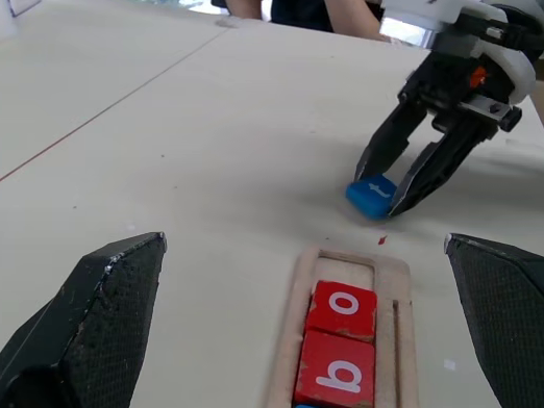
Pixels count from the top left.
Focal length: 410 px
[request] If I'm looking through this camera, how far away is the surface at (x=397, y=232)?
[reply] ~26.5 cm
[request] I'd like the distance from the camera to the surface at (x=372, y=250).
[reply] ~25.0 cm
[request] Quick one: how much further out is the surface at (x=542, y=173) than the surface at (x=319, y=231)?
[reply] ~8.5 cm
[request] the depth at the surface at (x=515, y=86)?
[reply] ~23.8 cm
